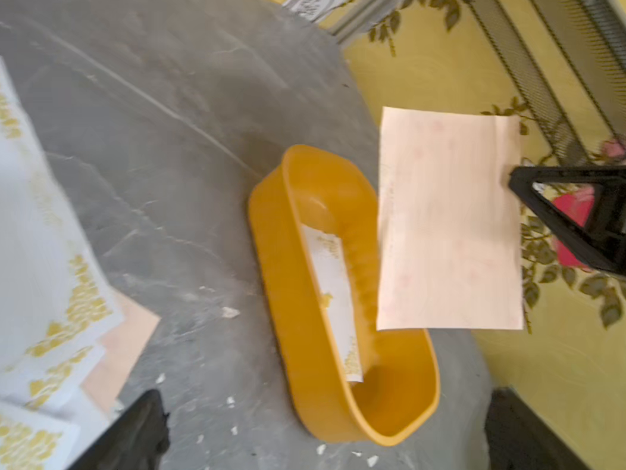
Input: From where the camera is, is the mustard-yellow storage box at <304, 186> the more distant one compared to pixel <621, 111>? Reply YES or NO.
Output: NO
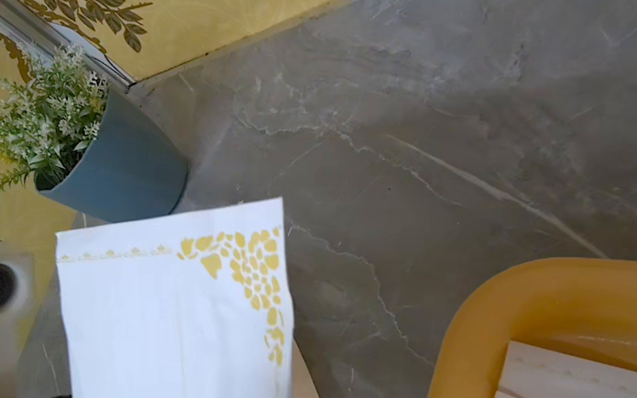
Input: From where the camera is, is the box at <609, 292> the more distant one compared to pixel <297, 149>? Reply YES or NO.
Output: NO
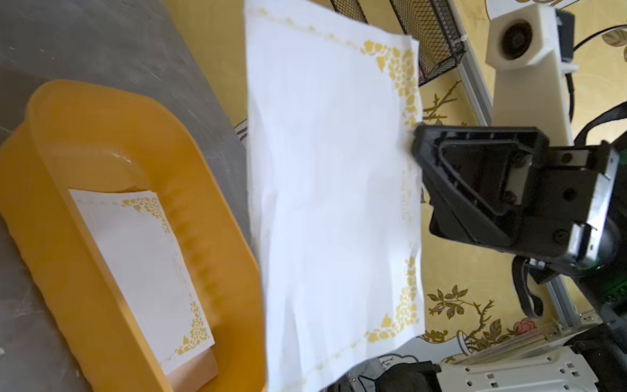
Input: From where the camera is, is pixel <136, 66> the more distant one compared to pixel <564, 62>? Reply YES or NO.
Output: YES
